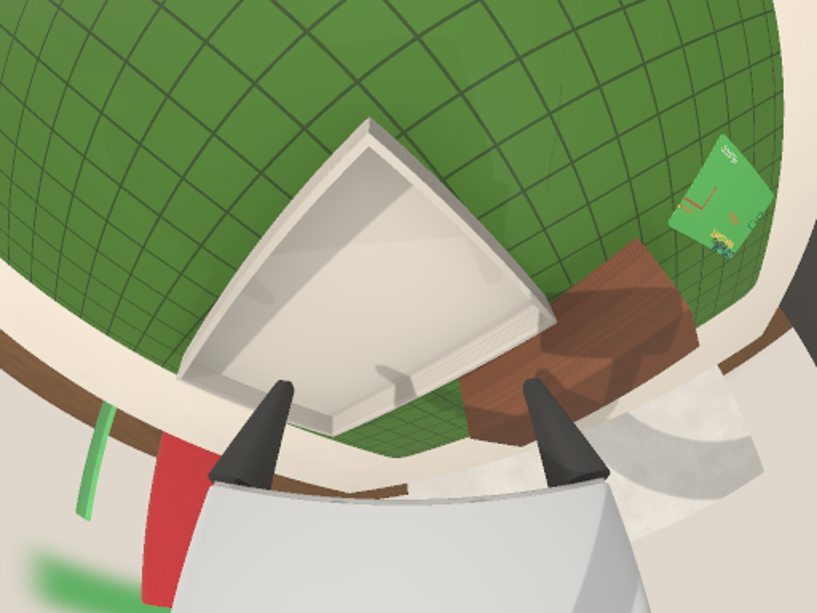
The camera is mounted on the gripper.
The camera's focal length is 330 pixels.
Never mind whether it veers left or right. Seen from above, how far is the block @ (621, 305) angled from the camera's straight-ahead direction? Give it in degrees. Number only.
44
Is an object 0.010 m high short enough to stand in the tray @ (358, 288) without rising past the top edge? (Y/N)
Y
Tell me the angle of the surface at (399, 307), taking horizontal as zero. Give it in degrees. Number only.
0
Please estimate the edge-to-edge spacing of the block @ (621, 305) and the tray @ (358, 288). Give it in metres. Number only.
0.007
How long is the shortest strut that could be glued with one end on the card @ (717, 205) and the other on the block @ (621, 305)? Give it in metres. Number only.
0.018
